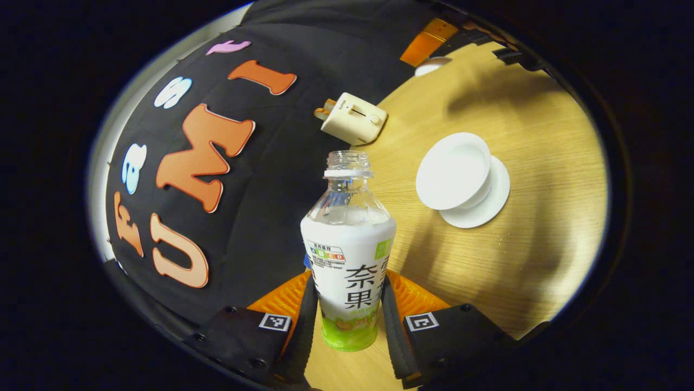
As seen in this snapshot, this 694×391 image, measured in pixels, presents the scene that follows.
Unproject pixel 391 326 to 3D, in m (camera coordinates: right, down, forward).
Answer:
(0.023, 0.076, 0.066)

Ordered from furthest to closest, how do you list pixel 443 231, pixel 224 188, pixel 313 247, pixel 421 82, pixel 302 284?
pixel 224 188 > pixel 421 82 > pixel 443 231 > pixel 302 284 > pixel 313 247

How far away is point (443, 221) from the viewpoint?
0.187 metres

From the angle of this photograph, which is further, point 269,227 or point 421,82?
point 269,227

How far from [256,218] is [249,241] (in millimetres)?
99

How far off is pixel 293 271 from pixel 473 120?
0.717 metres

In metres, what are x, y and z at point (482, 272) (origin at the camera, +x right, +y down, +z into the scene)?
(0.128, 0.078, 0.112)

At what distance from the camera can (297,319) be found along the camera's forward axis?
7.0 cm

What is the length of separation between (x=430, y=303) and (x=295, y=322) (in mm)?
81

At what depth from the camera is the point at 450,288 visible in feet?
0.440

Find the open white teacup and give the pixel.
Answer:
(454, 171)

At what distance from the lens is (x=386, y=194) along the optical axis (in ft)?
1.081

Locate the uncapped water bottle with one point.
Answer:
[347, 244]

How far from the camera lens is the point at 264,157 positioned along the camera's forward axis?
524 mm

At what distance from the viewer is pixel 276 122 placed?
1.742ft

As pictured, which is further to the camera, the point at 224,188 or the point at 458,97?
the point at 224,188

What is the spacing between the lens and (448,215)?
0.173 metres

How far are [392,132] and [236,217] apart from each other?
561 mm

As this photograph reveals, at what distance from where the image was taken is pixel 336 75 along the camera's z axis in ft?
1.582
